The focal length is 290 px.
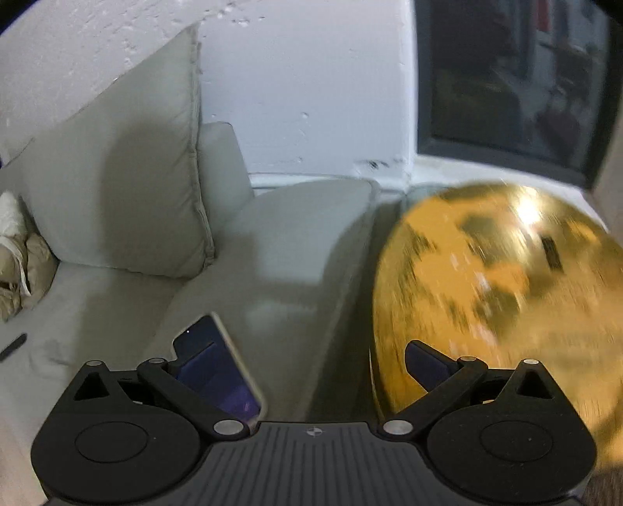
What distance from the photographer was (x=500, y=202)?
0.266 m

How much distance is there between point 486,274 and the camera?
0.731 ft

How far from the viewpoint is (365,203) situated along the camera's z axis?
44.1cm

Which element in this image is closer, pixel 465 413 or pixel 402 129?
pixel 465 413

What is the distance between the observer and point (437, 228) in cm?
25.6

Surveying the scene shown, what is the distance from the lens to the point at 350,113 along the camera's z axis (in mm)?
443

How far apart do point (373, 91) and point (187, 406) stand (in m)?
0.486

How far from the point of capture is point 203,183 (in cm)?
47.3

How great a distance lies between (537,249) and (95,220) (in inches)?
29.78

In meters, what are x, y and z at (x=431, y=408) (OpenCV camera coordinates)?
(0.030, 0.036, 0.066)

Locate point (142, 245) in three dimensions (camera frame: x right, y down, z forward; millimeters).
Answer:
(-330, -50, 478)

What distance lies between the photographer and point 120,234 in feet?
1.591

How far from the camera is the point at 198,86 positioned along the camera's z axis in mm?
387

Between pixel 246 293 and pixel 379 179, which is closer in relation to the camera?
pixel 246 293

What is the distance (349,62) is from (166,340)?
50.0cm

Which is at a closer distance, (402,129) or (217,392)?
(217,392)

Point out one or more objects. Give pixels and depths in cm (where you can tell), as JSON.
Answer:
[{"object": "round gold gift box", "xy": [495, 280]}, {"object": "phone", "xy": [218, 370]}, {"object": "grey sofa", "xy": [273, 253], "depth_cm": 40.7}, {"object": "cushion", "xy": [129, 187], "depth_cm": 42.0}]

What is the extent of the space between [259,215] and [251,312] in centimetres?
19.7
